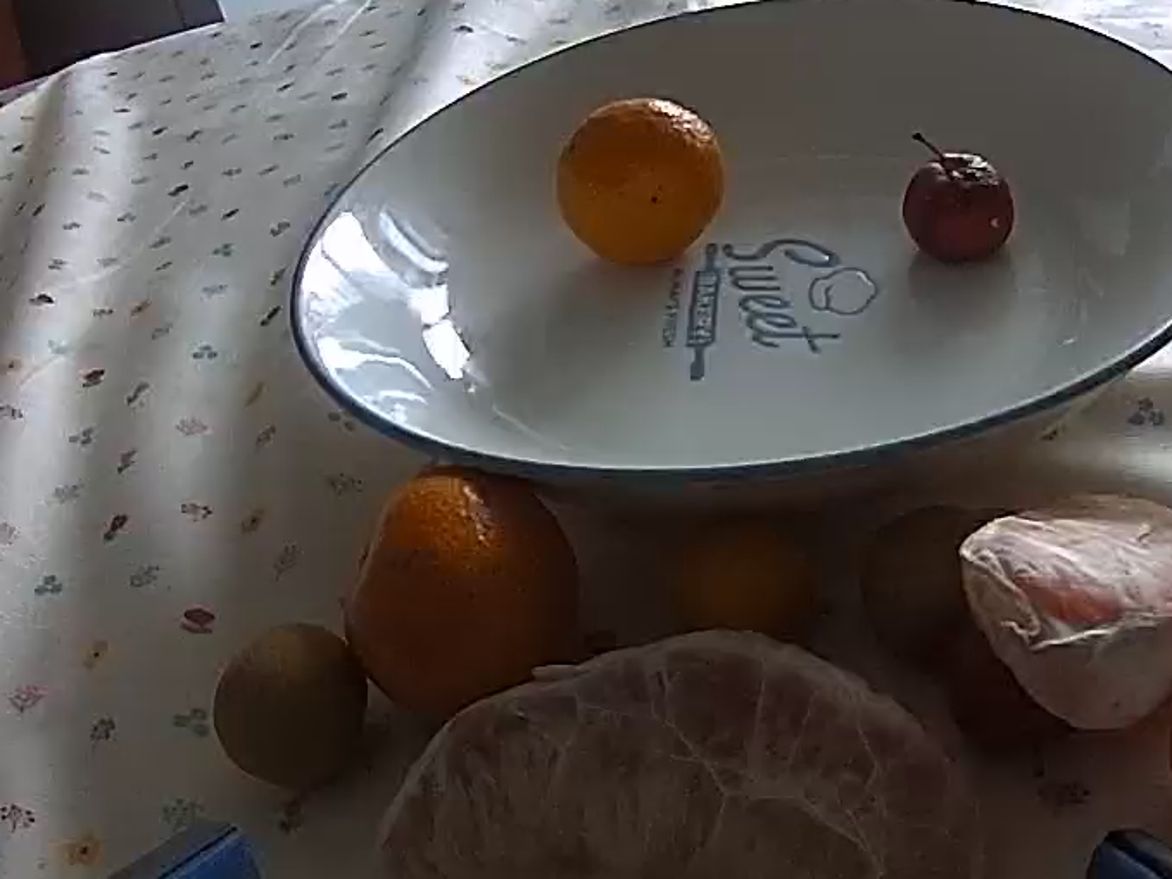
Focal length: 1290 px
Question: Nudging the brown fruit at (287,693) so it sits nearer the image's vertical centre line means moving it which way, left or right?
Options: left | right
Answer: right

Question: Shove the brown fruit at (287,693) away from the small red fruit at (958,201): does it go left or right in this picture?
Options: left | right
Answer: left

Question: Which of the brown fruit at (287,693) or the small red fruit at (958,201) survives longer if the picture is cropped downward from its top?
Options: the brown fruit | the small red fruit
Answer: the brown fruit

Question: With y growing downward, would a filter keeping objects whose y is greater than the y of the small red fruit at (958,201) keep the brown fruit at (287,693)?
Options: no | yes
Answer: yes

